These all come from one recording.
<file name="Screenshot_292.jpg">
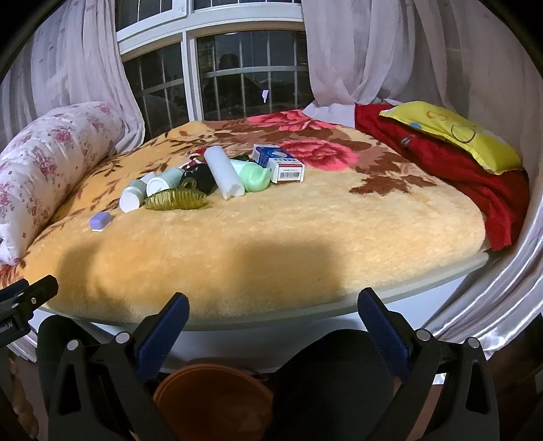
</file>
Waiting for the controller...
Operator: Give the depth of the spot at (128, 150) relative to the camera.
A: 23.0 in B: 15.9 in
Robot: A: 23.0 in
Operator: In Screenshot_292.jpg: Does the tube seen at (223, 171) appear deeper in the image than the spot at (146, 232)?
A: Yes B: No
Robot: A: Yes
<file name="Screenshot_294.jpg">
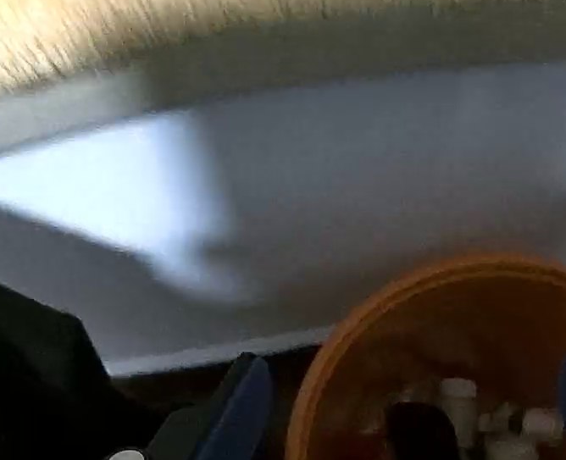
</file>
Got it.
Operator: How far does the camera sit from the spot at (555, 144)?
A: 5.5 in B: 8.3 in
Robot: B: 8.3 in
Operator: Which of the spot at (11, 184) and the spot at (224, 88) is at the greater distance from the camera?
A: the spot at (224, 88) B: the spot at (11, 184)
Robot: B: the spot at (11, 184)
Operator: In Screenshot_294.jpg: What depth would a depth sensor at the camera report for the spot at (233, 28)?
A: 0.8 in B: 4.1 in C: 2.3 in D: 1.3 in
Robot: B: 4.1 in
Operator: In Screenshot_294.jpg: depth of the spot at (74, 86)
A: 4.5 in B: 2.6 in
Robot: A: 4.5 in
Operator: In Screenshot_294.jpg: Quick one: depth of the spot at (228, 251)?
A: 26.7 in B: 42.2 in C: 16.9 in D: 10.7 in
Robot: D: 10.7 in
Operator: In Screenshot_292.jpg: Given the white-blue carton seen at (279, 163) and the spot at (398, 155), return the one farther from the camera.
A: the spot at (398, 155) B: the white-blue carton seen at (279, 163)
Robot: A: the spot at (398, 155)
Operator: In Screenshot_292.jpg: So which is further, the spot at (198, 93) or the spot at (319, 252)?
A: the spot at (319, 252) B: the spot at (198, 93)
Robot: B: the spot at (198, 93)
